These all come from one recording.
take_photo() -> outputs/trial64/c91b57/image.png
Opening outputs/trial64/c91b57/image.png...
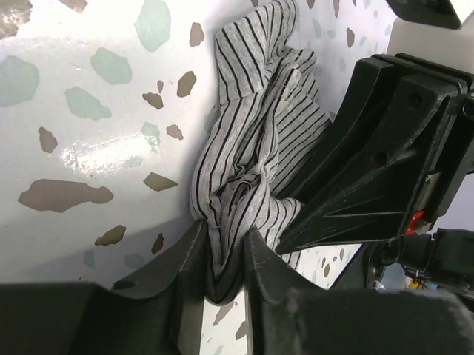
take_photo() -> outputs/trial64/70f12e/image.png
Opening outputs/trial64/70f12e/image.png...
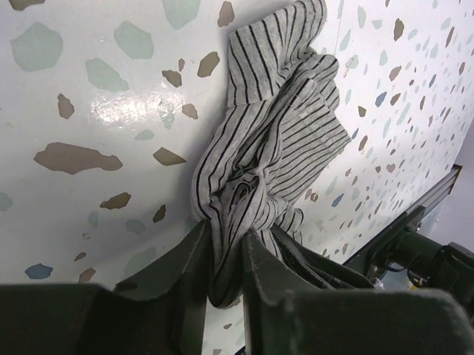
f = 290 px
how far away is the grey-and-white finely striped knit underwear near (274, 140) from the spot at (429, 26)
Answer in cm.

24

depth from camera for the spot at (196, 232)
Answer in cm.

12

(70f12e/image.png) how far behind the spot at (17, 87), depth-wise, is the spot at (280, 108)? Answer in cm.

5

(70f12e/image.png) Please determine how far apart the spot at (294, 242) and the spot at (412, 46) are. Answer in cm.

22

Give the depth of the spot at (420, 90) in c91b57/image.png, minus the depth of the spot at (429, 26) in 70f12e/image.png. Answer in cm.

-13

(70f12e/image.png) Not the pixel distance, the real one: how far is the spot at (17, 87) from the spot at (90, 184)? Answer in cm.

4

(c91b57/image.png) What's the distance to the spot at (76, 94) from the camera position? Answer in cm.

10

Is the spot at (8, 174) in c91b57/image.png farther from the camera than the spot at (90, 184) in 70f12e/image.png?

no

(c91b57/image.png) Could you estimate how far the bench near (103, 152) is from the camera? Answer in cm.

11

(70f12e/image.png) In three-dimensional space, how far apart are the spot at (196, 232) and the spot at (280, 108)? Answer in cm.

7

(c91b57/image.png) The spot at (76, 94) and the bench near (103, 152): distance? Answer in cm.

2

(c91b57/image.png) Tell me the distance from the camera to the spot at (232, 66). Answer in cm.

14

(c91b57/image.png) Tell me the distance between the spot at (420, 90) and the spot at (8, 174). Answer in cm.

17

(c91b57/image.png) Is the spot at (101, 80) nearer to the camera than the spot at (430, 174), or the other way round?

spot at (101, 80)

